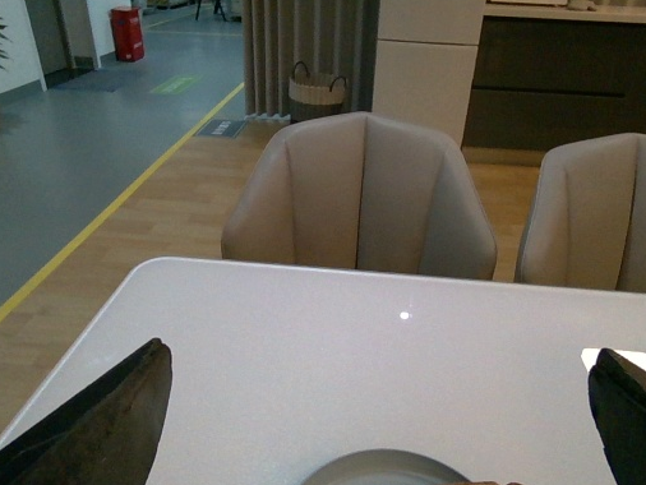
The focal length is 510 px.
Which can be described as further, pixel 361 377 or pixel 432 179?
pixel 432 179

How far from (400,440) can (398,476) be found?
5.2 centimetres

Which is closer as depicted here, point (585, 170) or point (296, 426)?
point (296, 426)

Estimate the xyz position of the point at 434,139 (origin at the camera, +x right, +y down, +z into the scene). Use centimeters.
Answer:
(19.5, -18.0, 89.2)

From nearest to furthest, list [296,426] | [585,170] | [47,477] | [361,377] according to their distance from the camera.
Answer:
[47,477] < [296,426] < [361,377] < [585,170]

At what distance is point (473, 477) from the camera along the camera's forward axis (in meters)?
0.47

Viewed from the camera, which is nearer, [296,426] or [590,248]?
[296,426]

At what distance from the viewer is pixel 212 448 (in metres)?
0.51

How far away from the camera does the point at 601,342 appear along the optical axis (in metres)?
0.67

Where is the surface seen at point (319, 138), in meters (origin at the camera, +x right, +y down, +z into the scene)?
(-0.005, -0.183, 0.901)

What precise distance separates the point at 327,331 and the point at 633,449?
2.011 feet

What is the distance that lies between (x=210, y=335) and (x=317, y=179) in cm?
36.0

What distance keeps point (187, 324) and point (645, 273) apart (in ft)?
2.65

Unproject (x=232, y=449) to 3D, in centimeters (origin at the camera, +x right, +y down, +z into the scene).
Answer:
(-9.0, 20.9, 50.8)

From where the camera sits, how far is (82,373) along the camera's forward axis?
609 mm

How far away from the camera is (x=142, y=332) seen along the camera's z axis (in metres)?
0.68

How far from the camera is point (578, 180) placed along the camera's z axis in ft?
2.88

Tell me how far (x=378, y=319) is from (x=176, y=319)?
28.1 cm

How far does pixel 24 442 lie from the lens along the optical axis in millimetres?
70

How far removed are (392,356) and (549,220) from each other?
1.379 feet

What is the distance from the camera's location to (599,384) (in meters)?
0.09

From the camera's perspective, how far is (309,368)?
0.62 m

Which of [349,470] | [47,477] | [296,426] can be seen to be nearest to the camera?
[47,477]
